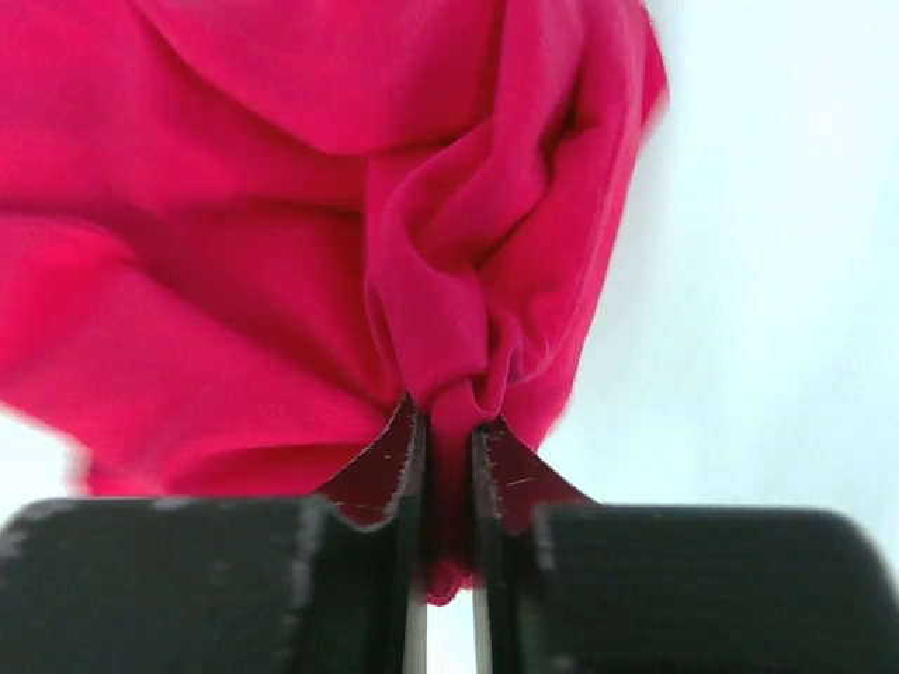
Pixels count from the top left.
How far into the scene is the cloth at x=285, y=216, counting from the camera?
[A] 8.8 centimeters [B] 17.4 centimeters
[B]
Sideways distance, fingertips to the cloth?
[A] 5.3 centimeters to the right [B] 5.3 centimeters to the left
[B]
